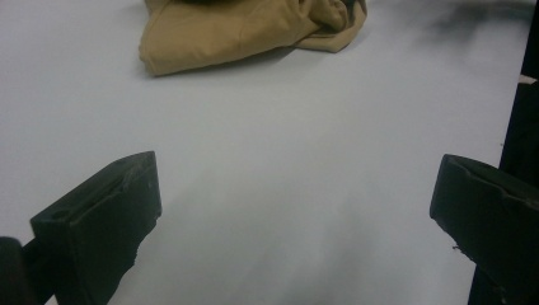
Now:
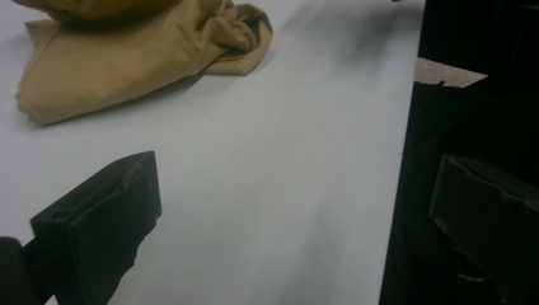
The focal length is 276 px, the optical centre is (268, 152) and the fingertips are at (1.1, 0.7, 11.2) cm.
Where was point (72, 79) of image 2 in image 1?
[185, 37]
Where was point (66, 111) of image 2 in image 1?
[176, 64]
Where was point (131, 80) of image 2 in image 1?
[236, 41]
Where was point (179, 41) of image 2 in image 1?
[284, 9]
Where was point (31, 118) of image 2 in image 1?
[147, 68]
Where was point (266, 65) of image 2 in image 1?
[356, 45]
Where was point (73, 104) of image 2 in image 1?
[182, 59]
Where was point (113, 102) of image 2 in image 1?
[215, 62]
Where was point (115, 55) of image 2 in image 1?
[221, 19]
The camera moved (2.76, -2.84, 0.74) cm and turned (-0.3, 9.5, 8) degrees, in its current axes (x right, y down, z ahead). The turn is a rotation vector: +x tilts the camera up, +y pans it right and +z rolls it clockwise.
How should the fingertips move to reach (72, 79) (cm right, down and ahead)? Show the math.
Match in image 1: (185, 37)
Lens distortion: small
Corrected for the turn = (185, 37) rotated by (0.3, -9.5, -8) degrees = (115, 44)
Disparity in x = 115 - 72 = 43 px
Pixels from centre = 115 - 268 = -153 px
Depth = (focal length * move right - pixels from centre * move ahead) / disparity = (276 * 2.76 - (-153) * 0.74) / 43 = (761.76 - (-113.22)) / 43 = 874.98 / 43 = 20.3 cm
Right of the camera = (x - centre x) * depth / focal length = (72 - 268) * 20.3 / 276 = -14.4 cm
Down from the camera = (y - centre y) * depth / focal length = (79 - 152) * 20.3 / 276 = -5.4 cm
Offset = (right, down, depth) - fingertips = (-14.4, -5.4, 20.3) - (1.1, 0.7, 11.2) = (-15.5, -6.1, 9.1) cm
Would closing now pinch that exact spot? no
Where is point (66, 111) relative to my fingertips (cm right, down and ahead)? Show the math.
Match in image 1: (176, 64)
Lens distortion: small
Corrected for the turn = (176, 64) rotated by (0.3, -9.5, -8) degrees = (109, 74)
Disparity in x = 109 - 66 = 43 px
Pixels from centre = 109 - 268 = -159 px
Depth = (focal length * move right - pixels from centre * move ahead) / disparity = (276 * 2.76 - (-159) * 0.74) / 43 = (761.76 - (-117.66)) / 43 = 879.42 / 43 = 20.5 cm
Right of the camera = (x - centre x) * depth / focal length = (66 - 268) * 20.5 / 276 = -15.0 cm
Down from the camera = (y - centre y) * depth / focal length = (111 - 152) * 20.5 / 276 = -3.0 cm
Offset = (right, down, depth) - fingertips = (-15.0, -3.0, 20.5) - (1.1, 0.7, 11.2) = (-16.1, -3.7, 9.3) cm
Would closing now pinch that exact spot? no
